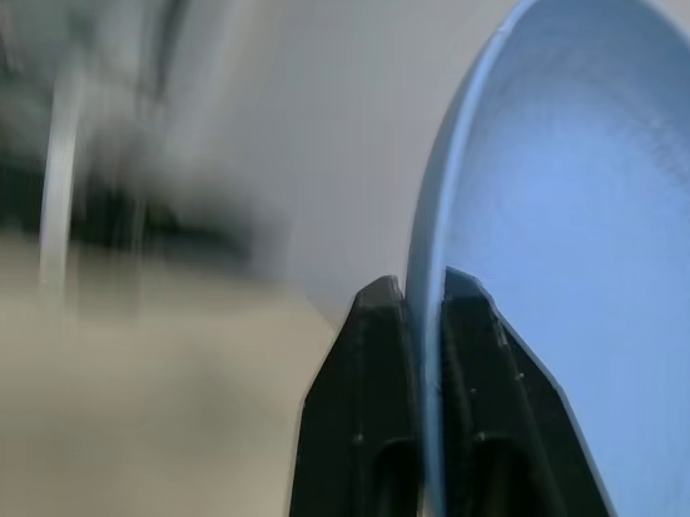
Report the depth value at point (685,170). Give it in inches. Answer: 6.8 inches.
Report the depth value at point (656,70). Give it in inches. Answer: 6.0 inches.
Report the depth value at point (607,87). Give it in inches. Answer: 5.7 inches.
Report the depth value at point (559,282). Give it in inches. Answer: 5.1 inches.
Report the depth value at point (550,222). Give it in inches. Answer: 5.2 inches.
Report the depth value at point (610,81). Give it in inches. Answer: 5.7 inches.
